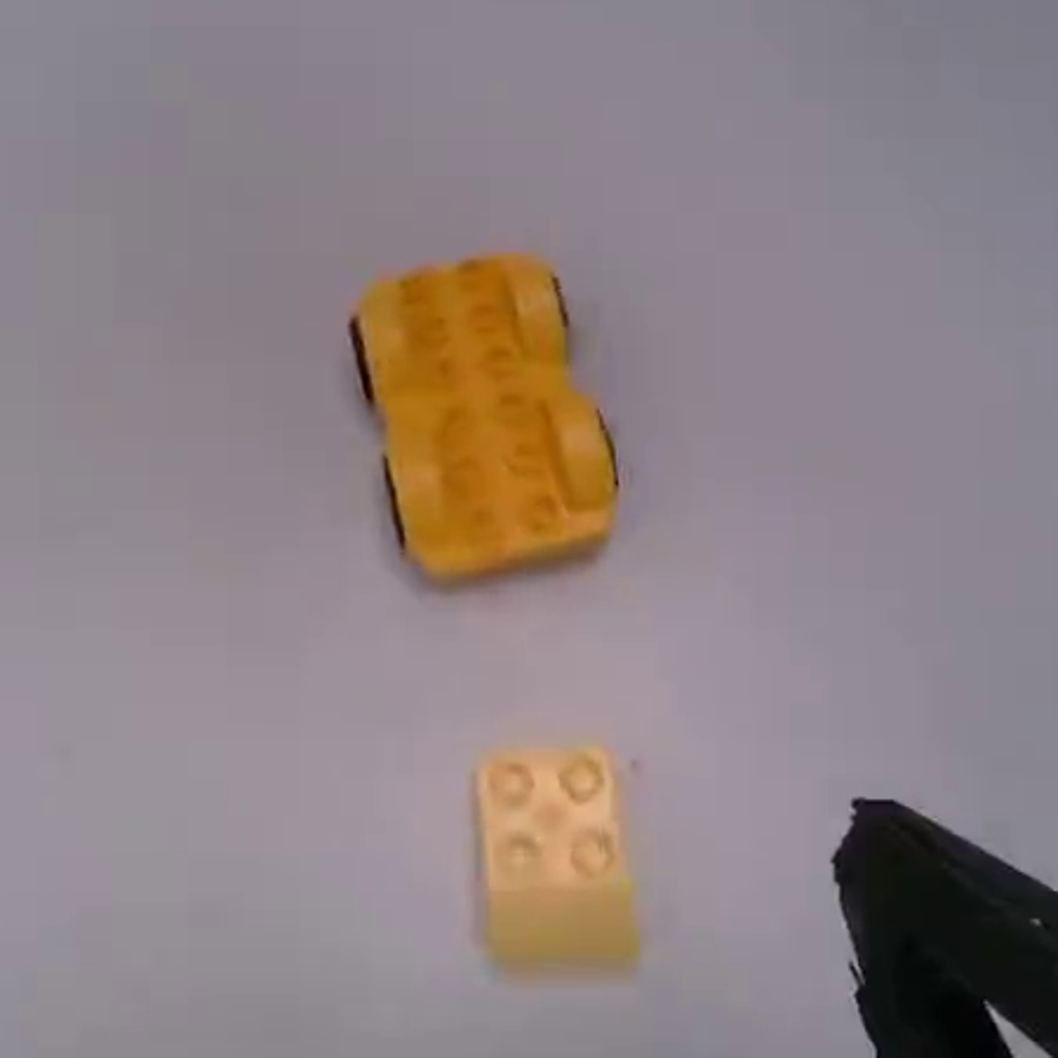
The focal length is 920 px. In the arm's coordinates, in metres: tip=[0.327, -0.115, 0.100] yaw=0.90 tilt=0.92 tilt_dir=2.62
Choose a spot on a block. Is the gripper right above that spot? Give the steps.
Block: at (560, 859)
Going straight down, the gripper lands at: (504, 915)
Error right in the picture ~ 0.013 m
Error up in the picture ~ 0.012 m
Picture right, in the arm's axes = (cos(yaw), sin(yaw)) = (cos(0.90), sin(0.90)) = (0.622, 0.783)
Picture up, in the arm's axes = (-sin(yaw), cos(yaw)) = (-0.783, 0.622)
Move = error right * picture right + error up * picture up = 0.013 * (0.622, 0.783) + 0.012 * (-0.783, 0.622) = (-0.001, 0.018) m
New position = tip + move = (0.327, -0.115) + (-0.001, 0.018) = (0.326, -0.097) m
Length of the move = sqrt((-0.001)**2 + 0.018**2) = 0.018 m
Lined up (within 0.02 m)? 0.018 < 0.02, so yes
